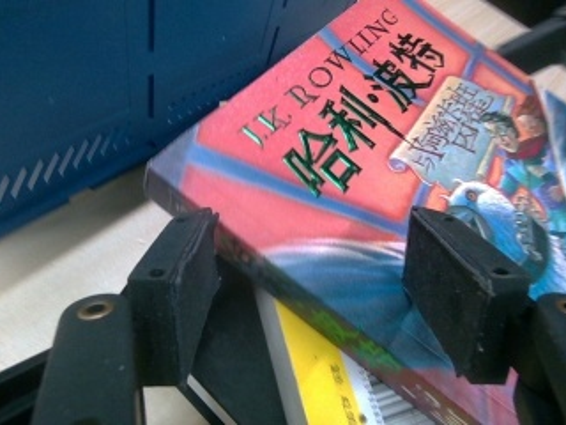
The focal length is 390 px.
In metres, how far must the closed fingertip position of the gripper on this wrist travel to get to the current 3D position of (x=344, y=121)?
0.040

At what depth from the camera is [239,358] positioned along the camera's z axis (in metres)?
0.115

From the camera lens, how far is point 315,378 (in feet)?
0.298

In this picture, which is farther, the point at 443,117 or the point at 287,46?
the point at 287,46

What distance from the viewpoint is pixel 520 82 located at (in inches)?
7.03

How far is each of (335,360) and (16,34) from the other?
124mm

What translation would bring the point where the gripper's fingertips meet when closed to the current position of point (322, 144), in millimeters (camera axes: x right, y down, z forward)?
(5, -28, 0)

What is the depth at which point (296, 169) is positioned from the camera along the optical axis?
10.4cm

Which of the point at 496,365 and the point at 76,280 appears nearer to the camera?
the point at 496,365

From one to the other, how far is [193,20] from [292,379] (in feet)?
0.457

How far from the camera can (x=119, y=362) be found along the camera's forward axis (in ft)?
0.181

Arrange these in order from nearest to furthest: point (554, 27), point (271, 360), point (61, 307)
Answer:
point (271, 360), point (61, 307), point (554, 27)

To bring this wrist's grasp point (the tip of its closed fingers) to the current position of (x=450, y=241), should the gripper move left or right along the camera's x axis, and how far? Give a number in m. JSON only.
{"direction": "right", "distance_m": 0.027}

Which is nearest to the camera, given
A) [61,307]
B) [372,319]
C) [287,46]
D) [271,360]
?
[372,319]

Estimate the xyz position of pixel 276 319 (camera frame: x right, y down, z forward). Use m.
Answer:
(-0.002, 0.027, 0.097)

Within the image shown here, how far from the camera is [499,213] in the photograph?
0.404 feet

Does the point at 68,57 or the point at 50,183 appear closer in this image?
the point at 68,57

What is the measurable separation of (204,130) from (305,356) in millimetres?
63

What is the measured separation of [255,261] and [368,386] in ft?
0.134

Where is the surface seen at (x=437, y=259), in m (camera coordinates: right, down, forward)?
(0.032, 0.010, 0.080)

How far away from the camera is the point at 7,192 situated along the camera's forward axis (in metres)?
0.143

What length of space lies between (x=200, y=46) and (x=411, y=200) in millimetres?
117

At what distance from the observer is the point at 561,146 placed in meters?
0.162

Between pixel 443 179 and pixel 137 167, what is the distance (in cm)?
13.9

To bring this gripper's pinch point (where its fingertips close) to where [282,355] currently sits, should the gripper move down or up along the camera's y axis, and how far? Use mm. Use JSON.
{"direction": "down", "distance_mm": 28}

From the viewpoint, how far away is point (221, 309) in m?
0.115

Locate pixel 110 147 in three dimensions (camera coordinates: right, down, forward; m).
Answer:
(-0.078, -0.029, 0.171)
